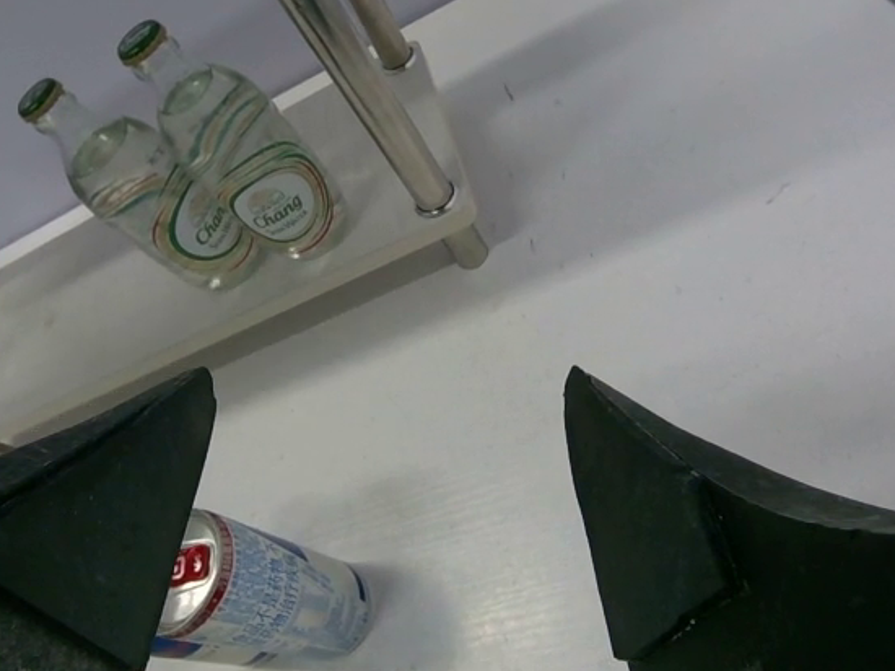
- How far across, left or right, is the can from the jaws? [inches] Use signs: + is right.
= -2.4
